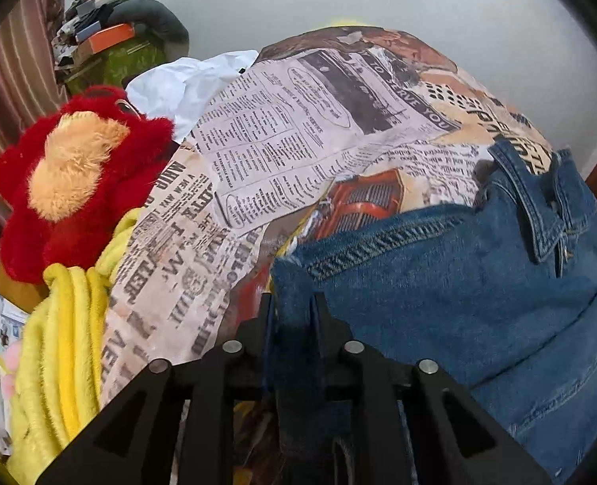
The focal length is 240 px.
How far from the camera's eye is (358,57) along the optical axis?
296mm

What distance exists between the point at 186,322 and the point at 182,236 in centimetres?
6.0

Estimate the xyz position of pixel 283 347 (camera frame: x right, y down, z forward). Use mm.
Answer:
(-7, 46, 100)

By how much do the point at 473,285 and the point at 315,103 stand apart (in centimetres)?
24.1

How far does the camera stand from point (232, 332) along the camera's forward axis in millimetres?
129

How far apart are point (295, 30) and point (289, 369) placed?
1.312 metres

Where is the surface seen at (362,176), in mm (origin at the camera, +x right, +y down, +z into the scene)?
(50, -52, 184)

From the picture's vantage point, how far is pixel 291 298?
10.6 centimetres

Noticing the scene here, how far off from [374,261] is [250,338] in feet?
0.272

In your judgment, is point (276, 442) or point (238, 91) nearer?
point (276, 442)

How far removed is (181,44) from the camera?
0.897 metres

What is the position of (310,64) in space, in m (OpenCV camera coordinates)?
(0.017, -0.246, 0.272)

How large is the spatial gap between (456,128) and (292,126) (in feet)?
0.691

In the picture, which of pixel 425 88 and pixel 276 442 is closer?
pixel 276 442

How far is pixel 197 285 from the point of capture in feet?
0.485

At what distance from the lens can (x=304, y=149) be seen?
0.733ft

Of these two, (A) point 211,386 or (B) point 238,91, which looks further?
(B) point 238,91

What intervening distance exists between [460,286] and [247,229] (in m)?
0.144

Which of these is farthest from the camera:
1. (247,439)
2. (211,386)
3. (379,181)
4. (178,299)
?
(379,181)

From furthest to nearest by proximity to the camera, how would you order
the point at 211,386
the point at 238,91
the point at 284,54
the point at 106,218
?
1. the point at 284,54
2. the point at 238,91
3. the point at 106,218
4. the point at 211,386

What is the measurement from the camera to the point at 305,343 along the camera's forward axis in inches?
3.94

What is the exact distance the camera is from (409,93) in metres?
0.280

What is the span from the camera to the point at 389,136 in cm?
24.0
